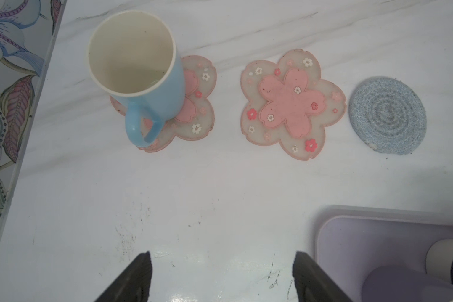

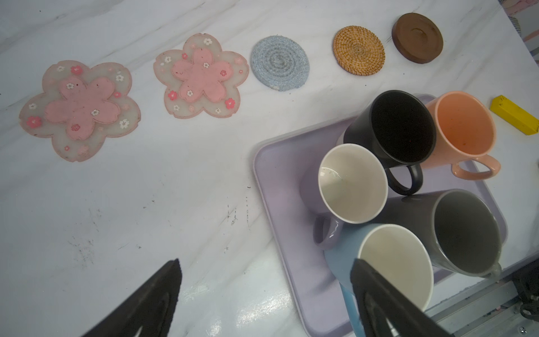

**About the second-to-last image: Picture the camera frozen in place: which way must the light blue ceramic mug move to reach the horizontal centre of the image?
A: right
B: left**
A: right

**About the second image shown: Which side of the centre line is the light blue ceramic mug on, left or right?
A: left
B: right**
B: right

